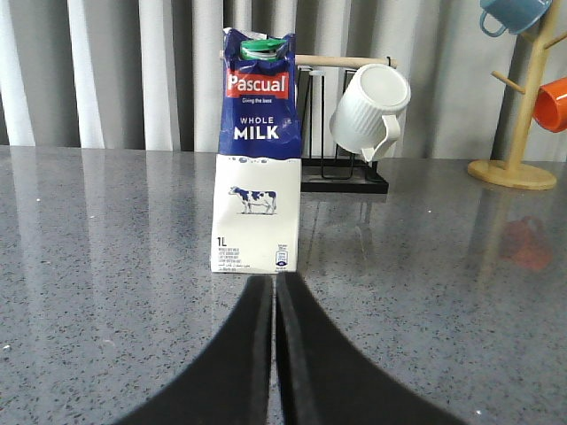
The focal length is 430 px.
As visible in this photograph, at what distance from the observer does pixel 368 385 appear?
66 mm

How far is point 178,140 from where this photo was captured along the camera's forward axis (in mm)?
774

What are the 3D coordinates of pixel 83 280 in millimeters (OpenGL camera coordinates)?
(-164, -72, -359)

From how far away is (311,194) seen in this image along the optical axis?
23.24 inches

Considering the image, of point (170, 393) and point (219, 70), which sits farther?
point (219, 70)

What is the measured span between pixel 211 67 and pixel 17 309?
0.510m

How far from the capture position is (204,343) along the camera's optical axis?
29.3 cm

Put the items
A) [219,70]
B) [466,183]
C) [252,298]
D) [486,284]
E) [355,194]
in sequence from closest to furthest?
[252,298] < [486,284] < [355,194] < [466,183] < [219,70]

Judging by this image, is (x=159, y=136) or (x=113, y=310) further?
(x=159, y=136)

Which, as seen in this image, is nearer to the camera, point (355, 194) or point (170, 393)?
point (170, 393)

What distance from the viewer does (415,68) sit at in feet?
2.540

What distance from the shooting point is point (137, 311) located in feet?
1.063

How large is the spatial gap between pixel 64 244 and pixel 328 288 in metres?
0.252

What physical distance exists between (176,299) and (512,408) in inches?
9.33

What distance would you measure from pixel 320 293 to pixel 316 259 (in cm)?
5.7

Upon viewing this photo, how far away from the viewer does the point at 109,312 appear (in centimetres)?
32.1

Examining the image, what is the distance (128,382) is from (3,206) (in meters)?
0.338

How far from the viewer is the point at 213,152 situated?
77.5 cm

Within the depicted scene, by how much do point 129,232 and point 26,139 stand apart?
1.339 ft

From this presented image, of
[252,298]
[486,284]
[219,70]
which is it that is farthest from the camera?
[219,70]

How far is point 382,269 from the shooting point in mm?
403

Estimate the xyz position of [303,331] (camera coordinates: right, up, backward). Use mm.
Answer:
(4, -26, -82)

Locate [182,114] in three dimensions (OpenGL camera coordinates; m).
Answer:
(-0.179, 0.139, -0.773)
